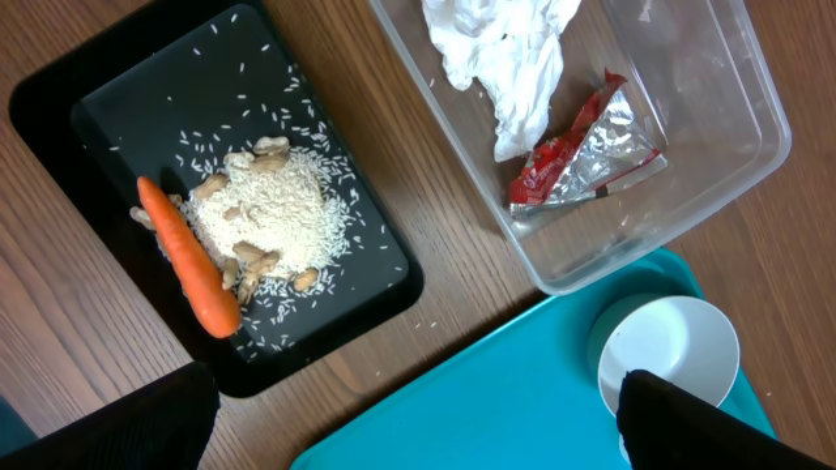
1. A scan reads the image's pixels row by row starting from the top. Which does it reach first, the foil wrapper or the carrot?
the foil wrapper
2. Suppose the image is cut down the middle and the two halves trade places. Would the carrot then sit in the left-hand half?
no
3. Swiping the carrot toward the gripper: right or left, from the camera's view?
right
